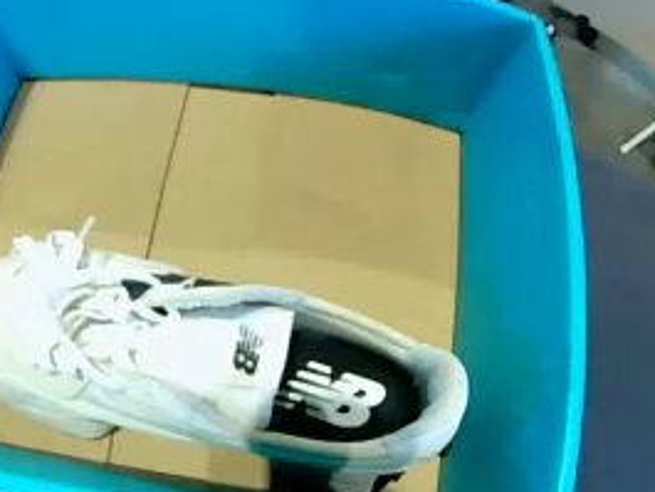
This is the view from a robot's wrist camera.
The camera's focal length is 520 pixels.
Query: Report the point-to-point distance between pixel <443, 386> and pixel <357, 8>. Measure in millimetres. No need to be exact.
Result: About 232 millimetres
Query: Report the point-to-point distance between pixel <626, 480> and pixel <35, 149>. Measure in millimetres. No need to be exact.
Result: About 518 millimetres
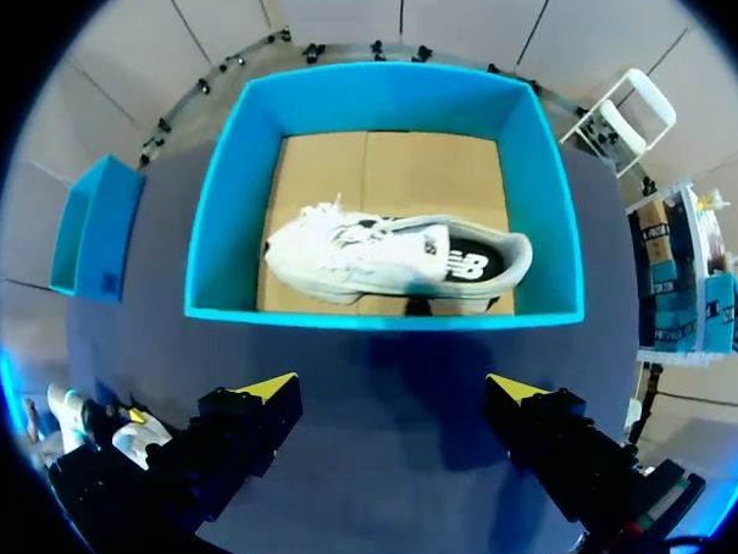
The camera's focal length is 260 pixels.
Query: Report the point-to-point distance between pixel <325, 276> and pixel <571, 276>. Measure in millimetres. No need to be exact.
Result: About 244 millimetres
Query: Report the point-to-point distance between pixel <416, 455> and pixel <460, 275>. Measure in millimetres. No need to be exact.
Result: About 254 millimetres
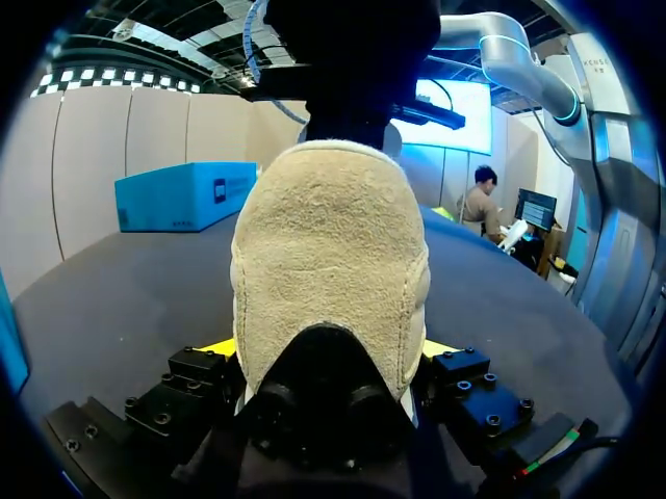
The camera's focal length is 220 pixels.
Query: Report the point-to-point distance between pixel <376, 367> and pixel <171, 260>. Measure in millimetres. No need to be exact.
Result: About 312 millimetres
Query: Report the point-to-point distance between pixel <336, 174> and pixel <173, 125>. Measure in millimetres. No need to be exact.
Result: About 2704 millimetres
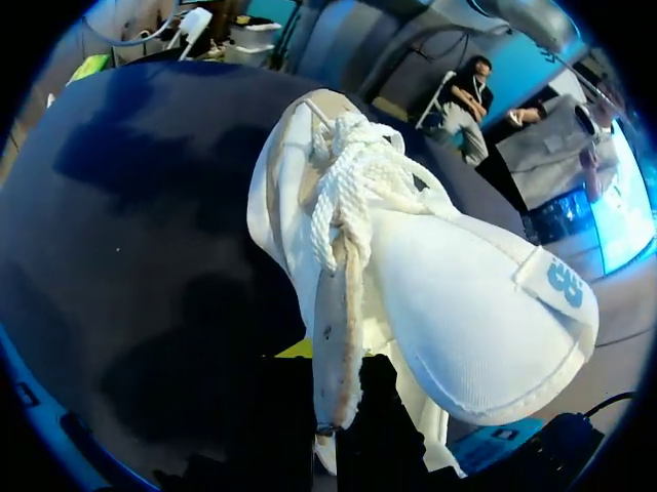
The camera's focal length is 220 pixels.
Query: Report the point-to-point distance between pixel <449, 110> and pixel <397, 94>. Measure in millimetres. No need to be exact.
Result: About 805 millimetres
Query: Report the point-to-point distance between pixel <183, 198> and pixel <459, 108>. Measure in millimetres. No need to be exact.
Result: About 1914 millimetres
